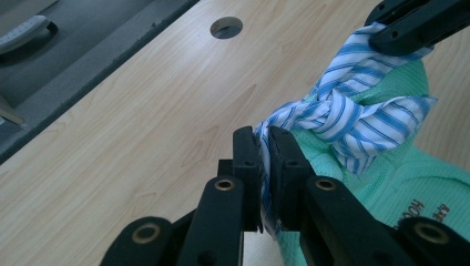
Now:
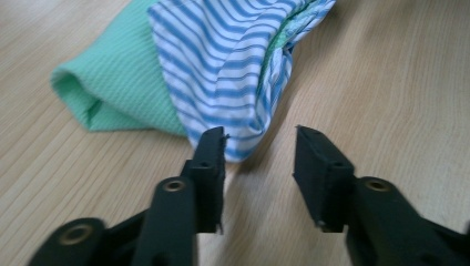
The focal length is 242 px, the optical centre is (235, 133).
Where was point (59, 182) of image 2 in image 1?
out of view
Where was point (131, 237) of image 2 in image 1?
on the gripper
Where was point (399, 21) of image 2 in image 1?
out of view
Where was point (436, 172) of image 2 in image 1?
out of view
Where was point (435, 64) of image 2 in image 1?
out of view
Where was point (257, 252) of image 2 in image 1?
out of view
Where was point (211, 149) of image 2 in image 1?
on the gripper
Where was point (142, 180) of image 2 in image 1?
out of view
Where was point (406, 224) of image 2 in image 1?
on the gripper
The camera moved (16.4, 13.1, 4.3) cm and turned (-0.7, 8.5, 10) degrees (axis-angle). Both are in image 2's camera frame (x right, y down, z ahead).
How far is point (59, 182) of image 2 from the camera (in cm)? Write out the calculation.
Same point in image 1: out of view, so can't triangulate
Depth by eye ≈ 13.9 cm
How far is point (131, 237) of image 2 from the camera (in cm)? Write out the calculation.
Same point in image 1: it moves with the camera, so can't triangulate
Depth by eye ≈ 6.4 cm
